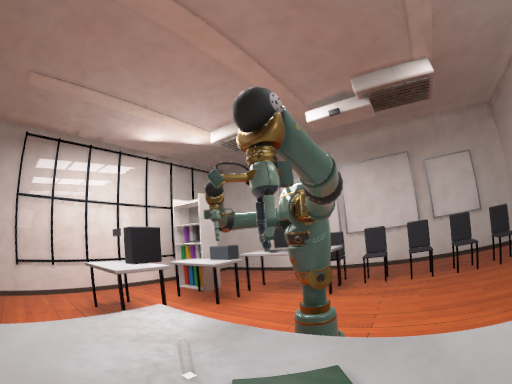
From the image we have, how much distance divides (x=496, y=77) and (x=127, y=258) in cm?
745.7

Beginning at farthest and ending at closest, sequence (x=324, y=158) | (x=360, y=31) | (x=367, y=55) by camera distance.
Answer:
1. (x=367, y=55)
2. (x=360, y=31)
3. (x=324, y=158)

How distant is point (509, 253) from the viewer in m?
2.547

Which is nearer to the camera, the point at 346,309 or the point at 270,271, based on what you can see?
the point at 346,309

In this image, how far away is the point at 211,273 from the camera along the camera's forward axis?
4.696m

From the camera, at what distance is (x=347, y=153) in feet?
19.479

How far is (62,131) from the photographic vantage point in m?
3.985

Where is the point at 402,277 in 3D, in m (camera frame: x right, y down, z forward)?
(2.618, 1.528, 3.622)

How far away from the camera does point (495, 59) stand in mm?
2288

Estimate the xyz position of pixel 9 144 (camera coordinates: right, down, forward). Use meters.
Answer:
(-4.877, -0.940, 2.974)

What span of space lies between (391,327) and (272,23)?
11.497 ft

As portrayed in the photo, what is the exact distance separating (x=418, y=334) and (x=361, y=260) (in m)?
4.101

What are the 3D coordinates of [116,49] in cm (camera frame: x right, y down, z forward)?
(-176.8, -180.6, 236.2)

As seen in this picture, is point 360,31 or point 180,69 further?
point 180,69

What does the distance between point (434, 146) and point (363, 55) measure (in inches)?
130.10

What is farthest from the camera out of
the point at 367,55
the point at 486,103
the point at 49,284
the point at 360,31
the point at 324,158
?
the point at 486,103

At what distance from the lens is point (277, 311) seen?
9.836 feet

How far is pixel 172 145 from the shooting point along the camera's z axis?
5.752m

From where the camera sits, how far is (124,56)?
252.7cm

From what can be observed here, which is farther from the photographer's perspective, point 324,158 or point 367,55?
point 367,55

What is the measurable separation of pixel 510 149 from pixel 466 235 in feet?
8.143

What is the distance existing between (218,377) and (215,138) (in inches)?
194.88

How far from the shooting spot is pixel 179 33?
7.684ft
